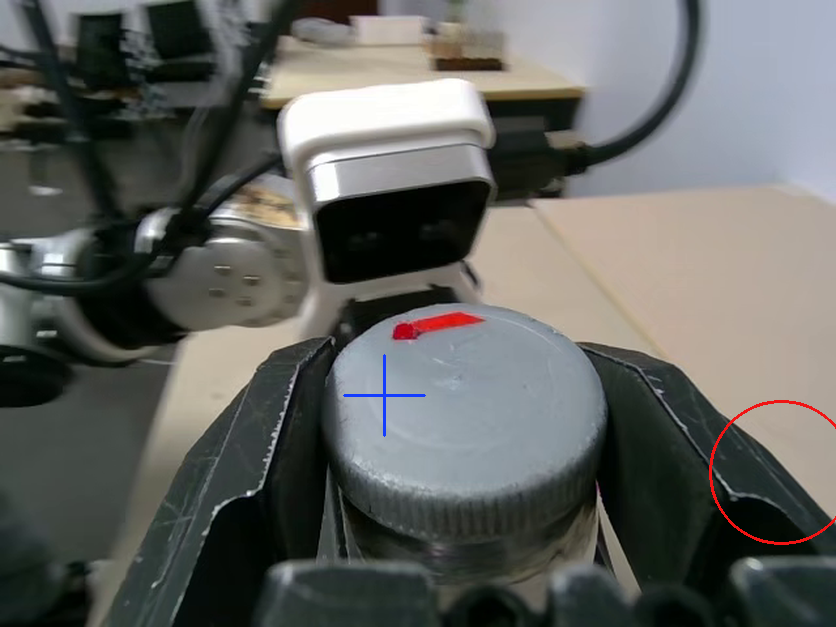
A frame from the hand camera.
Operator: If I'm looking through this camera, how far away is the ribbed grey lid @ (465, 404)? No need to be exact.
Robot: 8 cm.
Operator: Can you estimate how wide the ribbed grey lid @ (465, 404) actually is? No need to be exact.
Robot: 4 cm.
